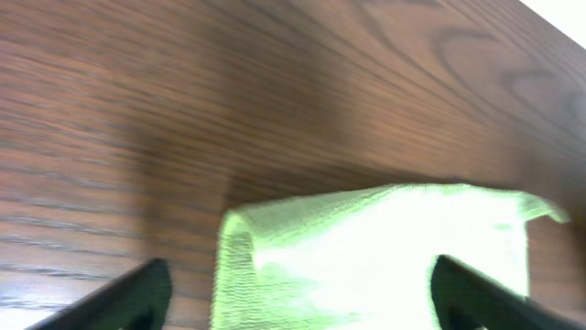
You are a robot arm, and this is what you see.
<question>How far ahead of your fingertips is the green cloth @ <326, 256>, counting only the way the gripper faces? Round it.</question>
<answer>0.08 m</answer>
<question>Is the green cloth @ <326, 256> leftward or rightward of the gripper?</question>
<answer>Right</answer>
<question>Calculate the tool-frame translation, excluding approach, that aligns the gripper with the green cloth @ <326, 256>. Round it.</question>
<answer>Right by 0.02 m, then down by 0.07 m</answer>
